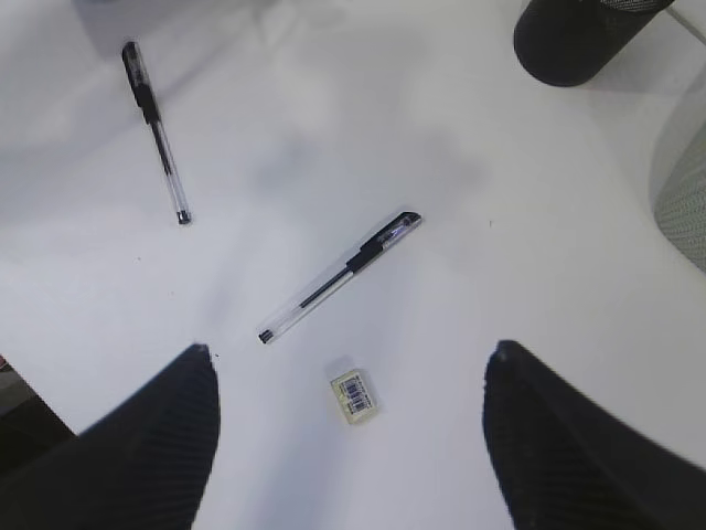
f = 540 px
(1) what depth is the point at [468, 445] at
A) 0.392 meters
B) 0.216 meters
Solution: A)
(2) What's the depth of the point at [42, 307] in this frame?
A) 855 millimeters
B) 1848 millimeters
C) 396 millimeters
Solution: C)
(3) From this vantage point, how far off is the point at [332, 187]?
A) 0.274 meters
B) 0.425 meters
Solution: B)
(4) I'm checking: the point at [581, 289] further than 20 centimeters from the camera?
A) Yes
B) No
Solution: A)
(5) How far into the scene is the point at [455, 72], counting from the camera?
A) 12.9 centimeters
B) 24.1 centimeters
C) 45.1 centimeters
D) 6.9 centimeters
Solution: C)
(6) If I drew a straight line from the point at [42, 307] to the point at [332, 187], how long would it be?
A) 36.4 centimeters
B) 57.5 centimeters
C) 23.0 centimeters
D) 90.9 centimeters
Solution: C)
